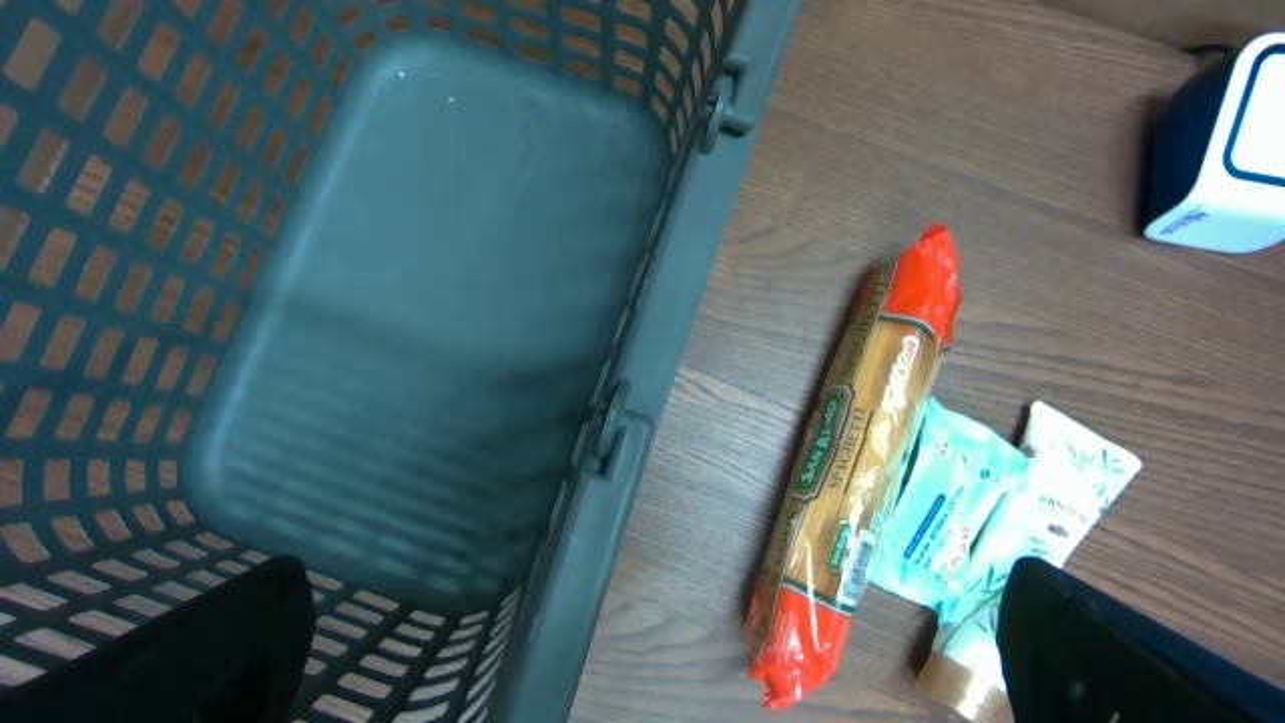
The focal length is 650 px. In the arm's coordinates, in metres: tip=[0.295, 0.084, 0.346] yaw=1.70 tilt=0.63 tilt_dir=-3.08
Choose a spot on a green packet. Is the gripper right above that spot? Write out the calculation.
Green packet: pixel (966, 468)
Spot straight below the gripper: (616, 503)
Gap right in the image ≈ 0.227 m
Gap up in the image ≈ 0.024 m
Image right, in the arm's axes = (cos(yaw), sin(yaw)) = (cos(1.70), sin(1.70)) = (-0.129, 0.992)
Image up, in the arm's axes = (-sin(yaw), cos(yaw)) = (-0.992, -0.129)
Move = gap right × image right + gap up × image up = 0.227 × (-0.129, 0.992) + 0.024 × (-0.992, -0.129) = (-0.053, 0.222) m
Goal = tip + move = (0.295, 0.084) + (-0.053, 0.222) = (0.242, 0.306) m
Distance to move = √((-0.053)² + 0.222²) = 0.228 m
Lined up (within 0.02 m)? 0.228 ≥ 0.02, so no
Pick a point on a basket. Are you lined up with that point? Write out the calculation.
Basket: pixel (368, 203)
Spot straight below the gripper: (616, 503)
Gap right in the image ≈ -0.173 m
Gap up in the image ≈ 0.198 m
Image right, in the arm's axes = (cos(yaw), sin(yaw)) = (cos(1.70), sin(1.70)) = (-0.129, 0.992)
Image up, in the arm's axes = (-sin(yaw), cos(yaw)) = (-0.992, -0.129)
Move = gap right × image right + gap up × image up = -0.173 × (-0.129, 0.992) + 0.198 × (-0.992, -0.129) = (-0.174, -0.197) m
Goal = tip + move = (0.295, 0.084) + (-0.174, -0.197) = (0.121, -0.113) m
Distance to move = √((-0.174)² + (-0.197)²) = 0.263 m
Lined up (within 0.02 m)? 0.263 ≥ 0.02, so no
